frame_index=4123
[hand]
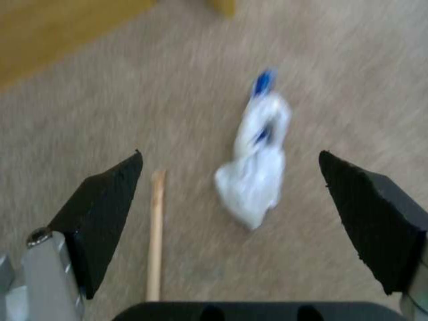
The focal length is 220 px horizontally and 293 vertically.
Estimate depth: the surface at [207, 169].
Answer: 24.9 cm
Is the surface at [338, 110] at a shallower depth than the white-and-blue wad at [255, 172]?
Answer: nope
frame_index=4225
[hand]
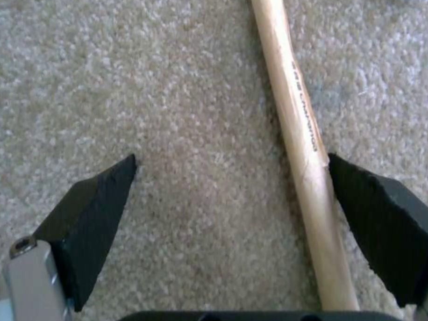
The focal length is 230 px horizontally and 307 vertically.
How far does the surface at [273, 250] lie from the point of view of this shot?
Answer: 12.7 cm
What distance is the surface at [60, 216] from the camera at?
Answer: 7.5 cm
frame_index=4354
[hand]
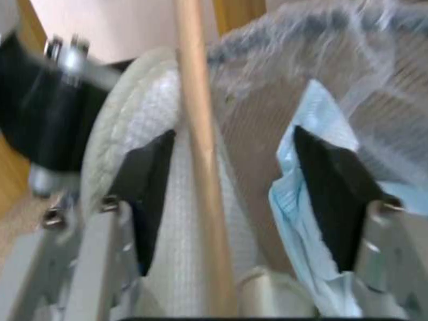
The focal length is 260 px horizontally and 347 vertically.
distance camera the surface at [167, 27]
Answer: 89.1 cm
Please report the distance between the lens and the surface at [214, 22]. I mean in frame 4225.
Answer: 14.1 cm
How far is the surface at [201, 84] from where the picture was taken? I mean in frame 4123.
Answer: 30.8 cm
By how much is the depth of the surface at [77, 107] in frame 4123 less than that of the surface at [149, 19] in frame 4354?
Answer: 57.5 cm
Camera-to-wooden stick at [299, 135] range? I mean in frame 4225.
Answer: 11.6 cm
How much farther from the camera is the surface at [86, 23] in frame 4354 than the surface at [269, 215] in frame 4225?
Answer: 84.7 cm
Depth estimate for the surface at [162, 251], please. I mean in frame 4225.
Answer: 12.5 cm
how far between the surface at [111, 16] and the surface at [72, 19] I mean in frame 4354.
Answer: 17.9 cm
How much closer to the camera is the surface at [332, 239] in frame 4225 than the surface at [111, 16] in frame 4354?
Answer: 82.3 cm
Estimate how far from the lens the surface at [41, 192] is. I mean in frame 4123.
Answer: 26.5 cm
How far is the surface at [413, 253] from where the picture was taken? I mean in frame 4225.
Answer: 7.3 cm
